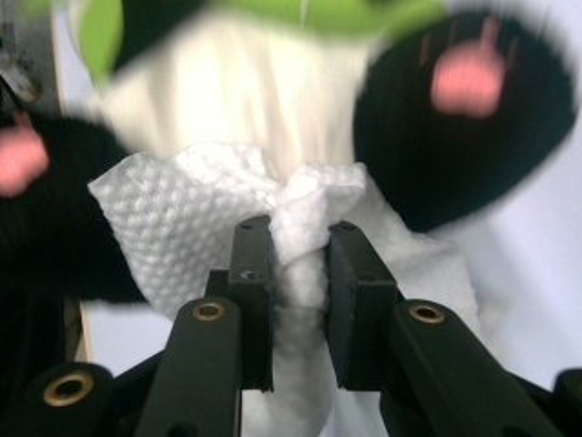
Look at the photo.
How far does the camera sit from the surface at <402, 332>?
66mm.

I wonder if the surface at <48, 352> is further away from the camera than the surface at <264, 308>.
Yep.

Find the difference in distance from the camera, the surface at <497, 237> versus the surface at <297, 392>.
111mm.

